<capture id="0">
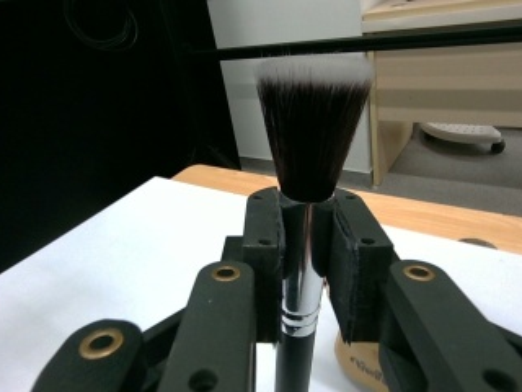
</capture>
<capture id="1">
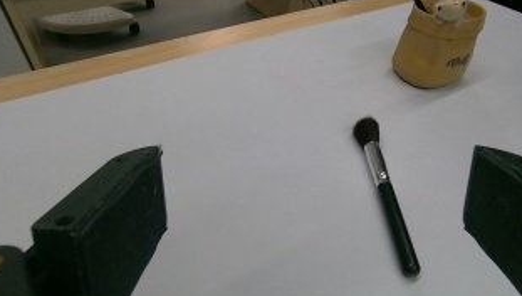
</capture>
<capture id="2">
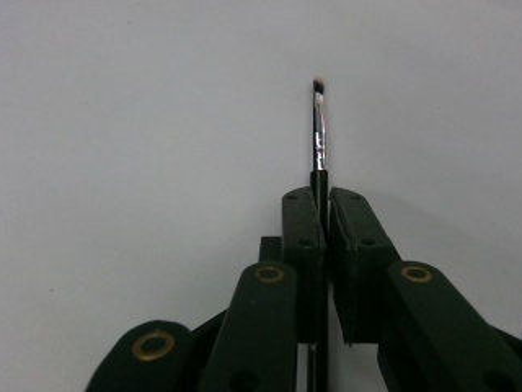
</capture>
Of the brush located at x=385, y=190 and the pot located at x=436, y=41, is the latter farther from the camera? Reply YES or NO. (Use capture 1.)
YES.
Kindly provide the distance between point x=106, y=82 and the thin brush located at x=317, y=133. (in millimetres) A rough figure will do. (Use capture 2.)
80 millimetres.
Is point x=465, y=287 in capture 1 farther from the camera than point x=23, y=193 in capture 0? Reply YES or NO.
NO.
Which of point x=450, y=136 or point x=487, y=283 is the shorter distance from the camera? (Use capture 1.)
Point x=487, y=283.
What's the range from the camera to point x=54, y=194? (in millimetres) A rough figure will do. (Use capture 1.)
287 millimetres.
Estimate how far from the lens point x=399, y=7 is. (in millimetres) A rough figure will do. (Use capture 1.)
574 millimetres.
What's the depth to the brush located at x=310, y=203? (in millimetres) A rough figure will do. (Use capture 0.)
87 millimetres.
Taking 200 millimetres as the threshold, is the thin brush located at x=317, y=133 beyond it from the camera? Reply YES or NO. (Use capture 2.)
NO.
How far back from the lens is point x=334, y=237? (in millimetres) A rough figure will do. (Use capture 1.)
254 millimetres.
